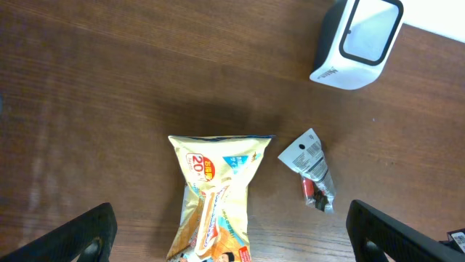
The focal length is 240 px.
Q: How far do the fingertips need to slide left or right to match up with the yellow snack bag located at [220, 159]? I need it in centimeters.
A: For the yellow snack bag located at [220, 159]: 1.5 cm left.
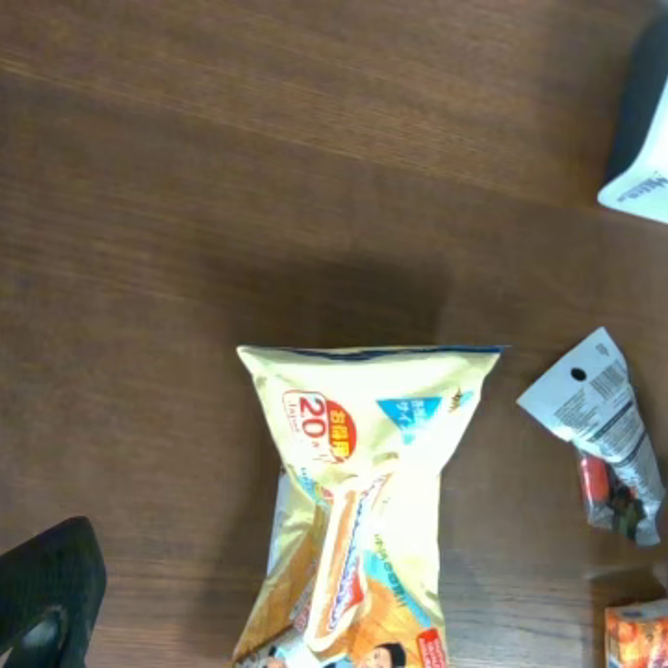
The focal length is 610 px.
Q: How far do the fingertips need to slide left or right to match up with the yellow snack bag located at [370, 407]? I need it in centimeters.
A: For the yellow snack bag located at [370, 407]: 1.5 cm left.
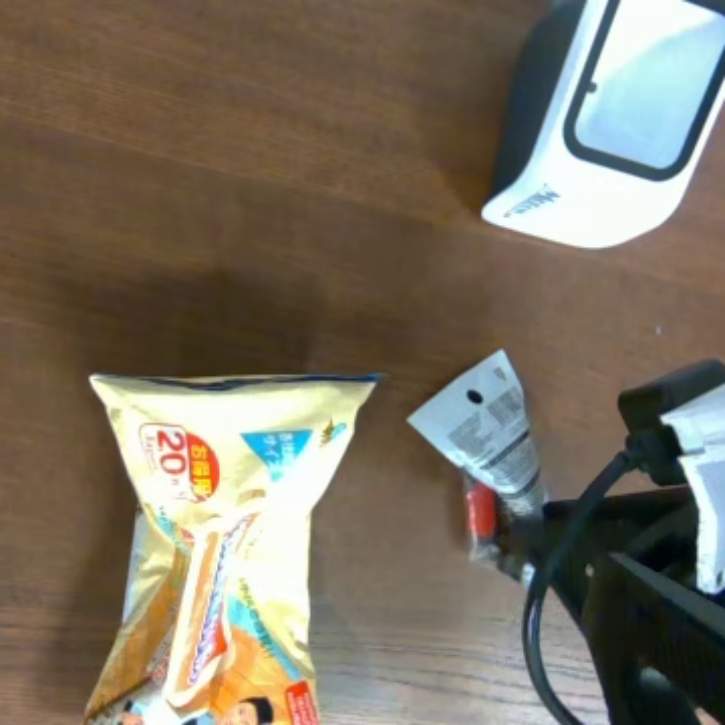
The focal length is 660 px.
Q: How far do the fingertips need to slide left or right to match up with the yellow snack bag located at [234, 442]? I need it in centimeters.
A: For the yellow snack bag located at [234, 442]: 1.5 cm left.
